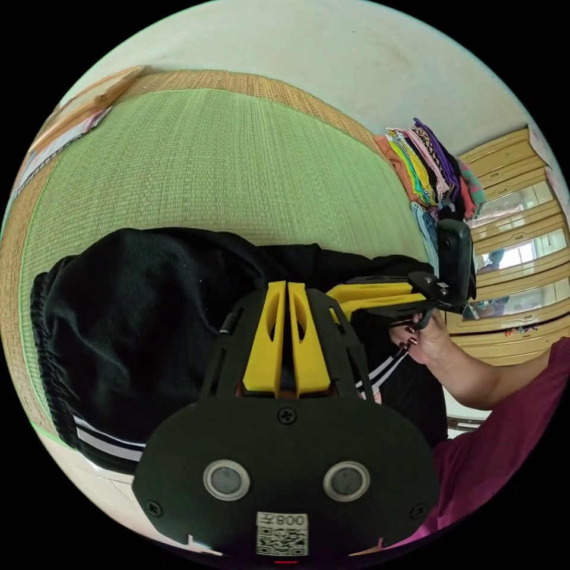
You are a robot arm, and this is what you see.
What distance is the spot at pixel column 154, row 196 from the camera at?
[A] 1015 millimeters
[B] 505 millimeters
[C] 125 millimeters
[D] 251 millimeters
D
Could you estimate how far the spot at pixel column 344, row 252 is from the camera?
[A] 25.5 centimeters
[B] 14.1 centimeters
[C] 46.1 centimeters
C
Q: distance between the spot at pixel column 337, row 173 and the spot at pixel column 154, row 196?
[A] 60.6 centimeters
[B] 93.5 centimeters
A
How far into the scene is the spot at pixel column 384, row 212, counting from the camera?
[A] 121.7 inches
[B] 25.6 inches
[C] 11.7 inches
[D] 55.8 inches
B
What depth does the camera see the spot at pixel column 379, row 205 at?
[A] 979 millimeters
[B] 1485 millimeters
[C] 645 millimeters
C
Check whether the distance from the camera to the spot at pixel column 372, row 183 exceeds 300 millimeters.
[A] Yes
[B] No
A
